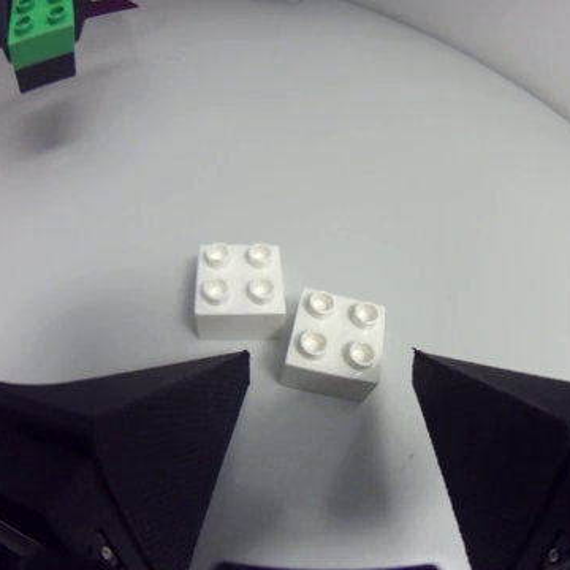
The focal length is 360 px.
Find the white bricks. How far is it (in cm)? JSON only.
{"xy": [238, 292], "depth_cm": 12.4}
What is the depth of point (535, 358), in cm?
15.6
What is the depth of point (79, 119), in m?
0.20
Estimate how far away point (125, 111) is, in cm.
21.9
